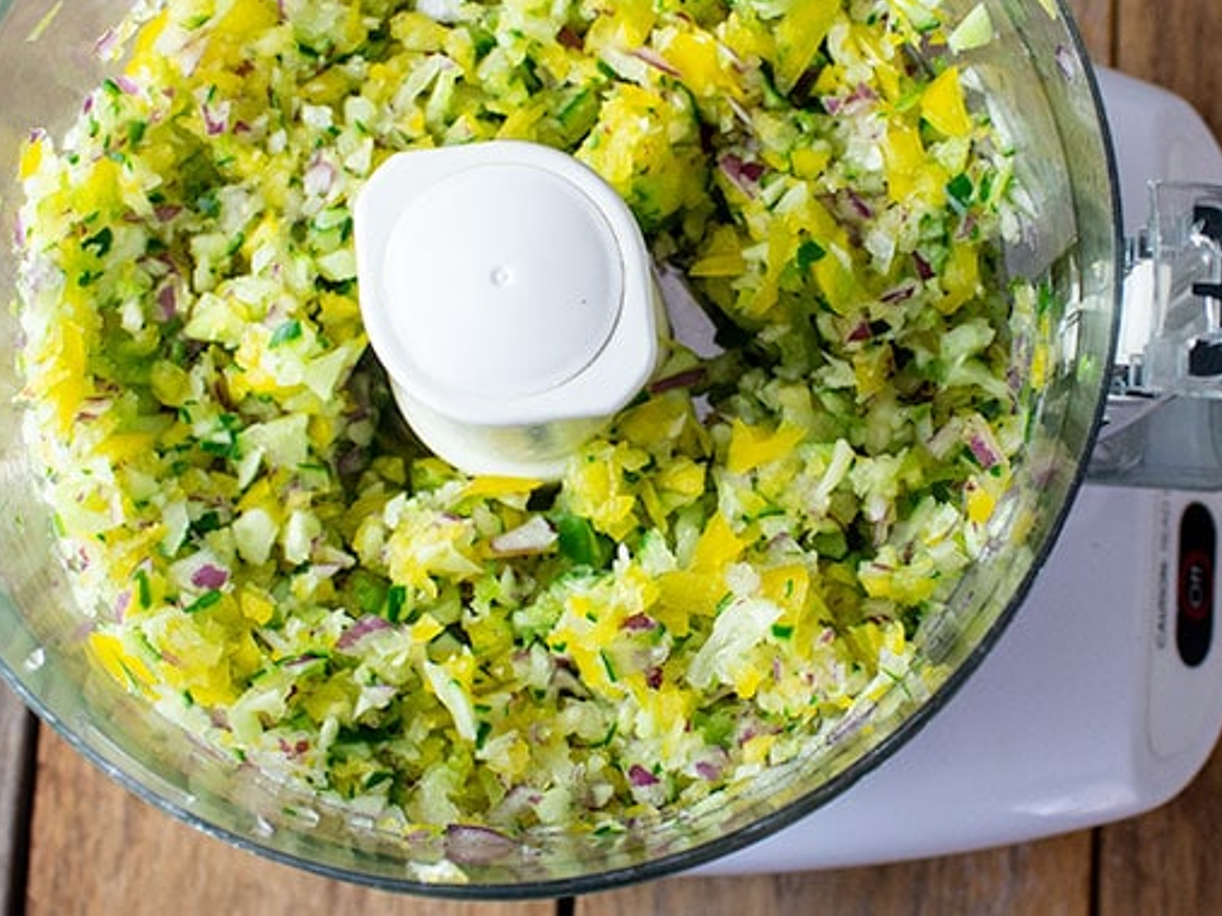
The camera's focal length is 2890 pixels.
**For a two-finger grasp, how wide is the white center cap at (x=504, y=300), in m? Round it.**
About 0.06 meters, judging by the image.

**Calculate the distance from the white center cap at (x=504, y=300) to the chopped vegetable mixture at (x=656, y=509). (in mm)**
It comes to 57 millimeters.

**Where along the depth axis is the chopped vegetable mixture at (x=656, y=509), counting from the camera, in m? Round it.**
Around 0.52 meters.

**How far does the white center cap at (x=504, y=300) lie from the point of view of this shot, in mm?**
Looks like 485 millimeters.

